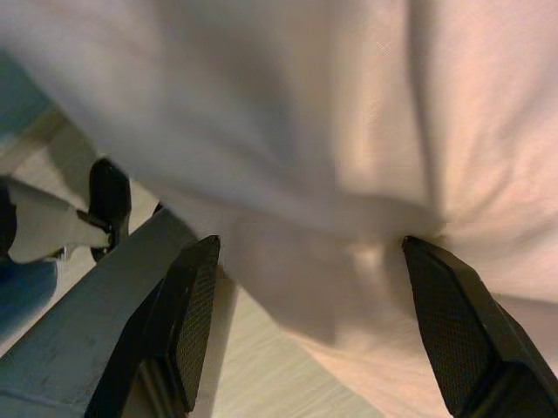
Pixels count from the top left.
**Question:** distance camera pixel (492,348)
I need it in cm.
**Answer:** Somewhere near 6.7 centimeters.

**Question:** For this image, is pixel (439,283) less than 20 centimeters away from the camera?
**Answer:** Yes

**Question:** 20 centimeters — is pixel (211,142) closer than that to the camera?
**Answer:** Yes

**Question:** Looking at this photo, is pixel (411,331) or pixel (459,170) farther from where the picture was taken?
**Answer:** I'd go with pixel (411,331).

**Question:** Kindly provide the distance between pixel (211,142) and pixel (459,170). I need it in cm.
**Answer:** Close to 6.5 centimeters.

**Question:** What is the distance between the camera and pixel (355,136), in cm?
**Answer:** Close to 8.8 centimeters.

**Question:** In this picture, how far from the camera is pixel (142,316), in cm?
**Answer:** Roughly 7.0 centimeters.

